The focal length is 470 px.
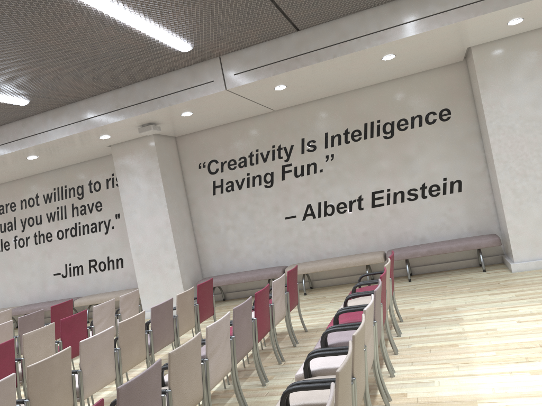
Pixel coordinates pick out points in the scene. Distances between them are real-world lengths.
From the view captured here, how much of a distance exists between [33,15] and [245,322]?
3.63 metres

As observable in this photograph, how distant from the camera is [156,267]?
916 cm

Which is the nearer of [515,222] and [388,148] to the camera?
[515,222]

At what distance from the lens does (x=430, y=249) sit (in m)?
7.81

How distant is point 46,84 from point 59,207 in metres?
4.92

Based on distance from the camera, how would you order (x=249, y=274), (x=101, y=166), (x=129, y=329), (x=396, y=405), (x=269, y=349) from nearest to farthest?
(x=396, y=405)
(x=129, y=329)
(x=269, y=349)
(x=249, y=274)
(x=101, y=166)

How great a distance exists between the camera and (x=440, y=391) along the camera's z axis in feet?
12.2

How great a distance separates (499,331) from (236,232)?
18.6 feet

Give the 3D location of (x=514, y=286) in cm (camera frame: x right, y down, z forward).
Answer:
(330, 113, 637)

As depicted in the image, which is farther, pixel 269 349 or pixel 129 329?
pixel 269 349

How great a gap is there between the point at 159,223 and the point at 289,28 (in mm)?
4608

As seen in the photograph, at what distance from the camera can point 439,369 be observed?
415 centimetres

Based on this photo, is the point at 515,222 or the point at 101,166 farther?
the point at 101,166

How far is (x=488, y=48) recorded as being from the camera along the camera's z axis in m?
7.12

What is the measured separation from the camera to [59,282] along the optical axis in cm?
1099

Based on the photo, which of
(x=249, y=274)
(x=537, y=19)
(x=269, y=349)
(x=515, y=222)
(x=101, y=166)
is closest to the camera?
(x=269, y=349)

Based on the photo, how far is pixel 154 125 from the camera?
8.10 metres

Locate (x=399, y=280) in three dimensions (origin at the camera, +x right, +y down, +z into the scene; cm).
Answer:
(225, 134, 818)

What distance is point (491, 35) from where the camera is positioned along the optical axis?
6.75m

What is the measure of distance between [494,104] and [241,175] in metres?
4.69

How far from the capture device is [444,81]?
8.13 m

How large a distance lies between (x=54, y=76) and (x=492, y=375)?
6212mm

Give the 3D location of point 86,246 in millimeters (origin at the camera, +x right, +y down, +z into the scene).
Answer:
(-4213, 973, 10690)
